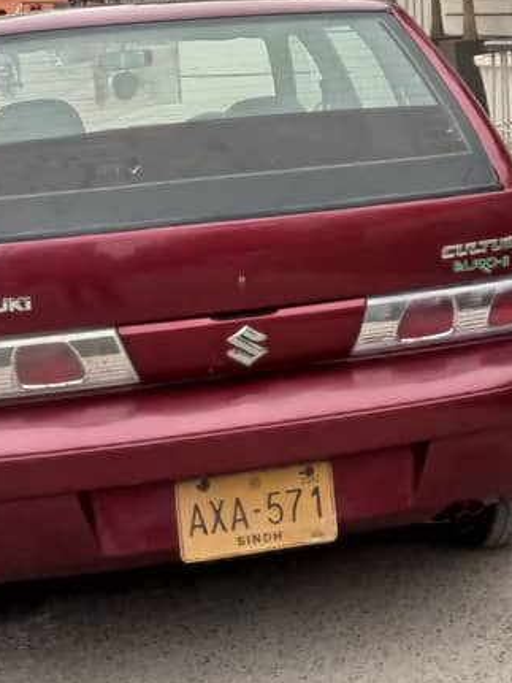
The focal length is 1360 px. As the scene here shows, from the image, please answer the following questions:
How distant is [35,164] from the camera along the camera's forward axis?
3.17 m

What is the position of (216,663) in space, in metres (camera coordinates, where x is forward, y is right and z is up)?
(3.31, -0.09, -0.75)

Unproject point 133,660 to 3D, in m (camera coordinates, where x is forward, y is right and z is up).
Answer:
(3.35, -0.29, -0.76)

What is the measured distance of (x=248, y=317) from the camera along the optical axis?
2959 millimetres

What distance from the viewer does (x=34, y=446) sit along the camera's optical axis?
9.51 feet

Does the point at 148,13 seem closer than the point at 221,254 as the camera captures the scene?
No

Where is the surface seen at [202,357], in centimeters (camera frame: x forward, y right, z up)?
(295, -12, -3)

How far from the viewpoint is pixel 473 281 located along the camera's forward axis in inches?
122

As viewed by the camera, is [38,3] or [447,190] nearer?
[447,190]

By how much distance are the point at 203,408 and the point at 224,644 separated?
0.73m

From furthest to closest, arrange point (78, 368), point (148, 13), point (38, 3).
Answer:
1. point (38, 3)
2. point (148, 13)
3. point (78, 368)

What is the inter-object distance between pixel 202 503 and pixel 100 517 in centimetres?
22

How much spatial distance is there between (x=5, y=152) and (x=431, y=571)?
5.20 ft

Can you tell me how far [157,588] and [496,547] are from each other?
0.93 m

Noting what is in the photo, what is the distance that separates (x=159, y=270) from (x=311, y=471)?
56 centimetres

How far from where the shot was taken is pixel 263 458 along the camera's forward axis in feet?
9.71

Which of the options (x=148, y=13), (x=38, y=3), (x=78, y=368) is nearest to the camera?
(x=78, y=368)

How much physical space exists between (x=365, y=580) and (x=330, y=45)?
1433 mm

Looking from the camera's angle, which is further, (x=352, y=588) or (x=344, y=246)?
(x=352, y=588)

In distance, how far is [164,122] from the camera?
132 inches

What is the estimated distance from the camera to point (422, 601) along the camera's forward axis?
354cm

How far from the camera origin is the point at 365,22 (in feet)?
11.9

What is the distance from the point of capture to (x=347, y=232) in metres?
3.00
